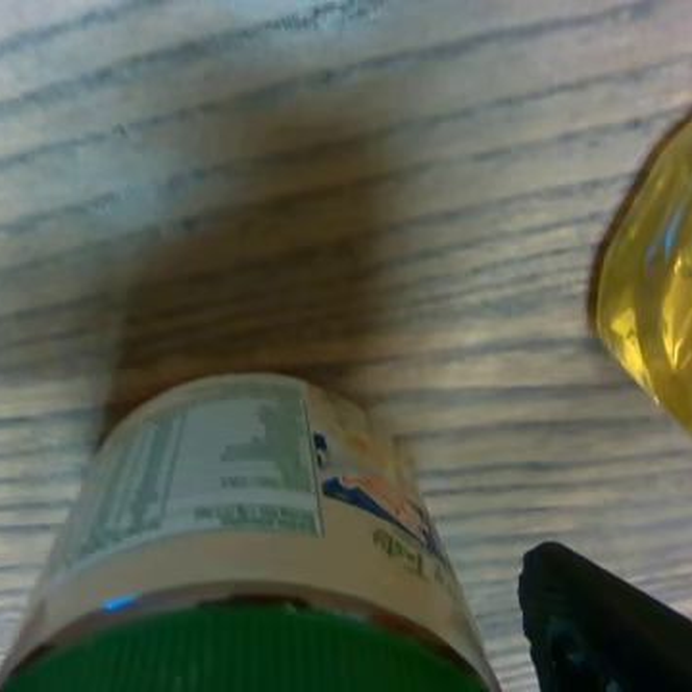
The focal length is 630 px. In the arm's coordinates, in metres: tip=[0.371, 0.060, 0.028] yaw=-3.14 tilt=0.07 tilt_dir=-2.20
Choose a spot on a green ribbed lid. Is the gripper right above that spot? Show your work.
Green ribbed lid: at (229, 646)
Where the gripper would land: (253, 453)
Error right in the picture ≈ -0.004 m
Error up in the picture ≈ 0.016 m, after correcting for the viewing angle (in raw pixels, the point is below the landing spot)
Picture right, in the arm's axes = (cos(yaw), sin(yaw)) = (cos(-3.14), sin(-3.14)) = (-1.000, -0.002)
Picture up, in the arm's axes = (-sin(yaw), cos(yaw)) = (0.002, -1.000)
Move = error right * picture right + error up * picture up = -0.004 * (-1.000, -0.002) + 0.016 * (0.002, -1.000) = (0.004, -0.016) m
Target = tip + move = (0.371, 0.060) + (0.004, -0.016) = (0.375, 0.044) m
Distance to move = sqrt(0.004^2 + (-0.016)^2) = 0.016 m
Lined up (within 0.02 m)? 0.016 < 0.02, so yes
